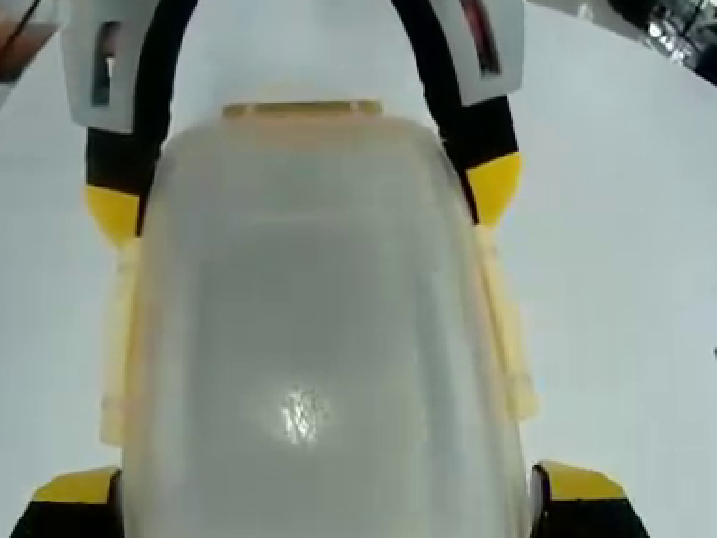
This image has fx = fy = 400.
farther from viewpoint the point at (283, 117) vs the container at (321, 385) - The point at (283, 117).
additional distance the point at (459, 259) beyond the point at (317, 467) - 3.4 cm.
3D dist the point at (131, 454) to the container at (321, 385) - 6.6 cm.
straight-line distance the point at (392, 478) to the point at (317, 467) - 2.3 cm.
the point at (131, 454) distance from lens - 10.0 cm.
